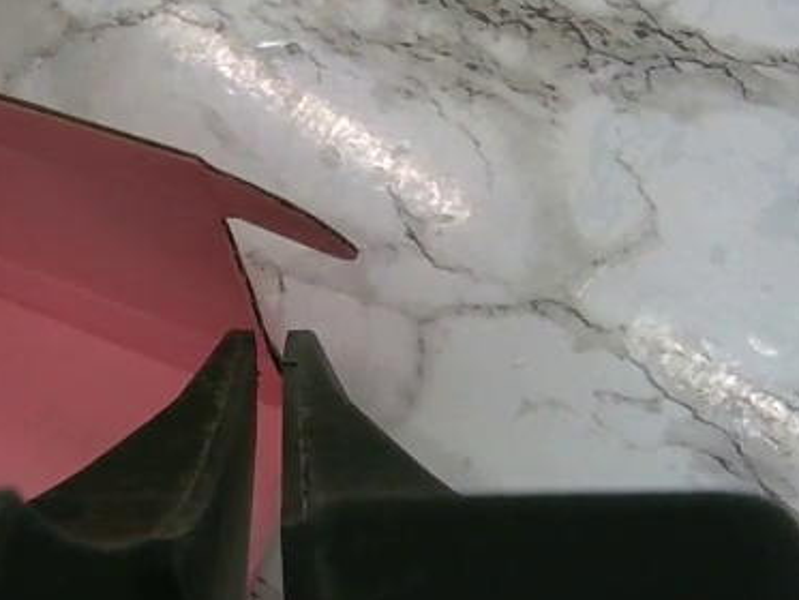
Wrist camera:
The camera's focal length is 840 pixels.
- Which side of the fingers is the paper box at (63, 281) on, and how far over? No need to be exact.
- left 6 centimeters
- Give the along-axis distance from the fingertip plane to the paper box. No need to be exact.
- 5 centimeters
